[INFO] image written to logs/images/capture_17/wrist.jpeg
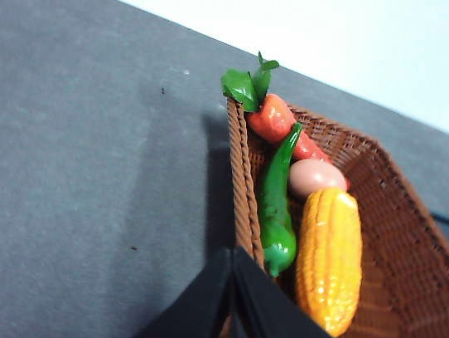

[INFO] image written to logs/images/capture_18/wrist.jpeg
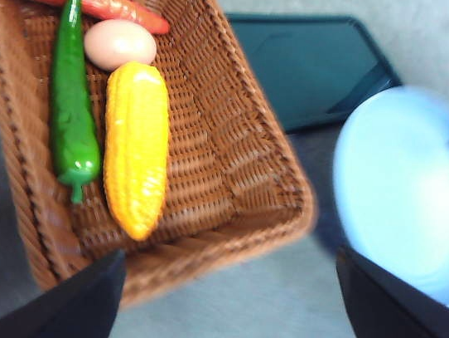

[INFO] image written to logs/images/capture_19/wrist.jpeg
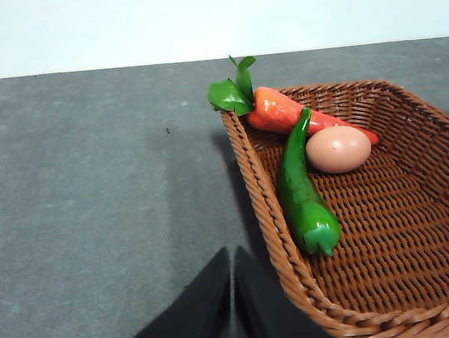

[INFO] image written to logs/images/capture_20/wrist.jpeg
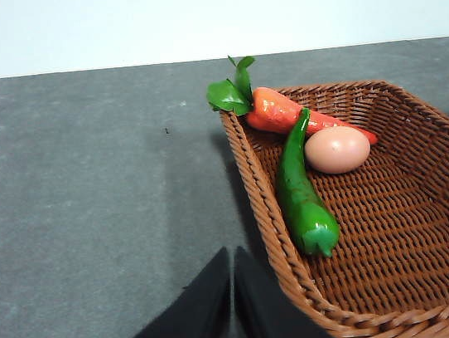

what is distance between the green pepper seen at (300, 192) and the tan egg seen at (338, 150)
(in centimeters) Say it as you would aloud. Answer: seven centimetres
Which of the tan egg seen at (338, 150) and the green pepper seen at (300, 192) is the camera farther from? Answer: the tan egg
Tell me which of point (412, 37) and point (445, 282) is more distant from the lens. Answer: point (412, 37)
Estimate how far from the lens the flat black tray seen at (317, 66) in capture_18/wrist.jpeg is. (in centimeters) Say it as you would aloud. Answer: forty-eight centimetres
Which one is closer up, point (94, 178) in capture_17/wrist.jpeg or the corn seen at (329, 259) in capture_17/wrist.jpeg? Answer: the corn seen at (329, 259) in capture_17/wrist.jpeg
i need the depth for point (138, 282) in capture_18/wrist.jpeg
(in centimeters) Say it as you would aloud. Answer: twenty-two centimetres
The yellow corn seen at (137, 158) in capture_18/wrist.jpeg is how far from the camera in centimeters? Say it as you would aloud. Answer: twenty-six centimetres
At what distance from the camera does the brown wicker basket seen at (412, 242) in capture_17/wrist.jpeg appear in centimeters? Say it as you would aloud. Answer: thirty-three centimetres
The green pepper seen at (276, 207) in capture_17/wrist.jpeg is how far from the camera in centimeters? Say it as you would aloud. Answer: thirty centimetres
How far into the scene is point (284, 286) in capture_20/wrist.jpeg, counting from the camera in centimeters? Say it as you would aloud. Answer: nineteen centimetres
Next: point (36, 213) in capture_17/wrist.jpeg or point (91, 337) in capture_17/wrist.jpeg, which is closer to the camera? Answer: point (91, 337) in capture_17/wrist.jpeg
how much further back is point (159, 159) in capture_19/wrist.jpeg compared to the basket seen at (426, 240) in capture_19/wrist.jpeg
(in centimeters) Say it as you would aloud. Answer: fourteen centimetres
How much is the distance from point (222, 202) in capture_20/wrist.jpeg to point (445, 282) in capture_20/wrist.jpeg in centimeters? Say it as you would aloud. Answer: nineteen centimetres
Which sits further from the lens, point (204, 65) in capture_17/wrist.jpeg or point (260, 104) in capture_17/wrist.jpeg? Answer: point (204, 65) in capture_17/wrist.jpeg
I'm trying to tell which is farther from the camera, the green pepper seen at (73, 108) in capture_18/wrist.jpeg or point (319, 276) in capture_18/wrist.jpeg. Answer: point (319, 276) in capture_18/wrist.jpeg
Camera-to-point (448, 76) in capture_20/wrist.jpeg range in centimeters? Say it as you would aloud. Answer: sixty-one centimetres
